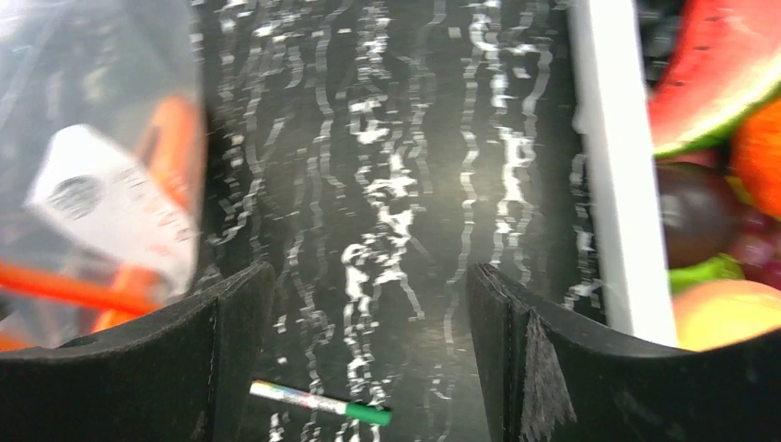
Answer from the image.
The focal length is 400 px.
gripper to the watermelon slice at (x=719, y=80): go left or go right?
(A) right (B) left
A

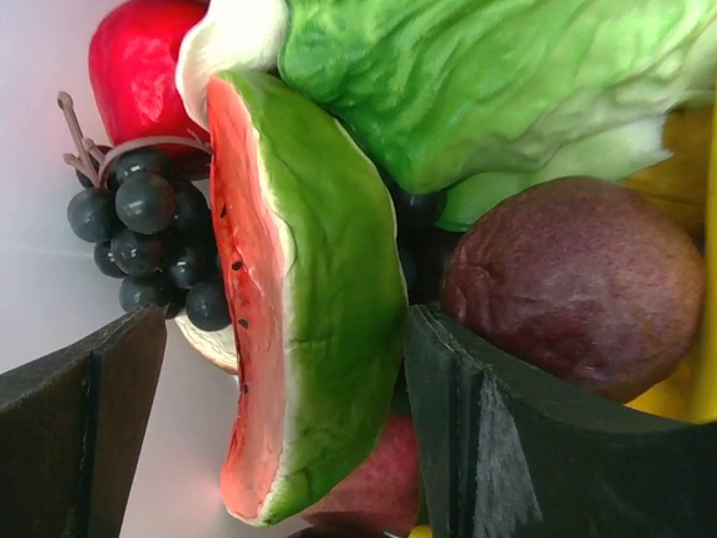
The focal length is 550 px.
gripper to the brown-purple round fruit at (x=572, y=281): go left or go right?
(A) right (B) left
A

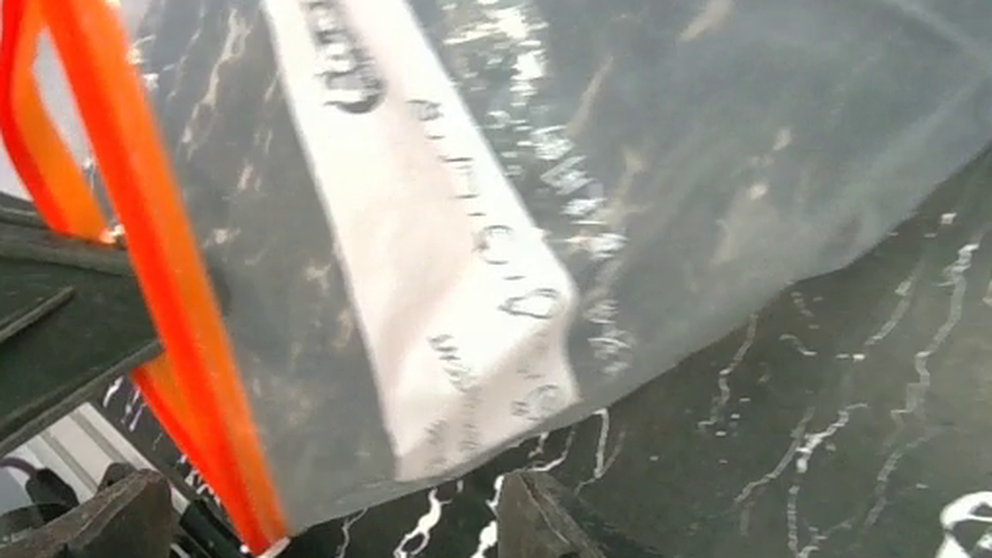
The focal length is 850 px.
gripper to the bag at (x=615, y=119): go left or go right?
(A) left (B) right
B

